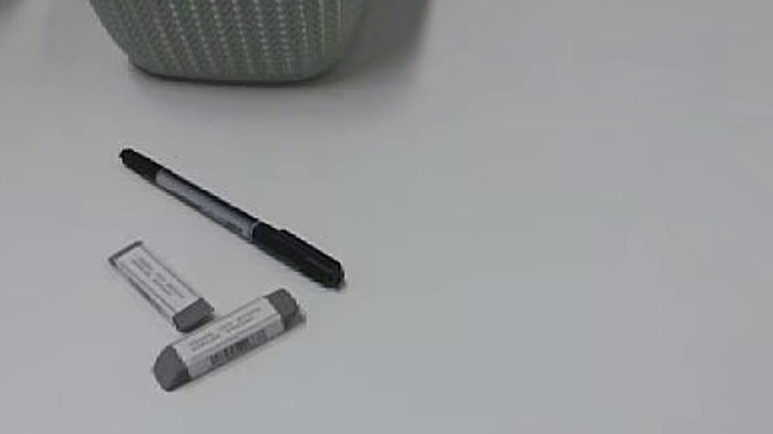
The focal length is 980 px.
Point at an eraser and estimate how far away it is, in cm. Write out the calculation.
Location: (263, 319)
Edges: (157, 375), (295, 302)
Size in the image = sqrt((295 - 157)**2 + (375 - 302)**2) = 156 px
Physical size ~ 6.4 cm
Depth = focal length * physical size / size in the image = 980 * 6.4 / 156 = 40.2 cm
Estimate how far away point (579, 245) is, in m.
0.459
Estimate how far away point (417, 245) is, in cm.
45.8
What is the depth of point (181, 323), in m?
0.418
